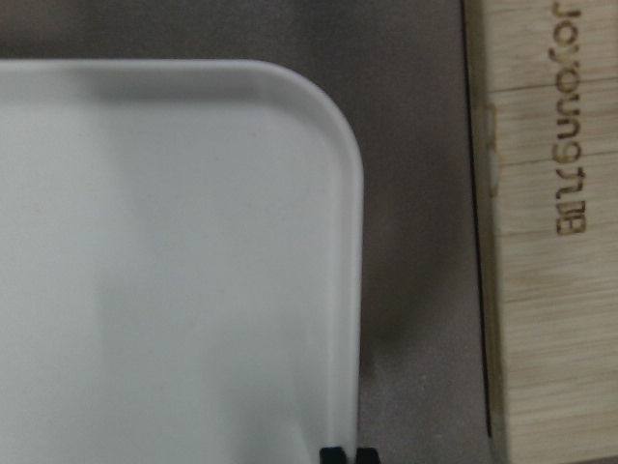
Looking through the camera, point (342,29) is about 146mm away.
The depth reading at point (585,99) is 137mm.
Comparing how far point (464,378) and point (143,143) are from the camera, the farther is point (464,378).
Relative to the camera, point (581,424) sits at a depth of 156mm.
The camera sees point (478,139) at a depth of 147mm.
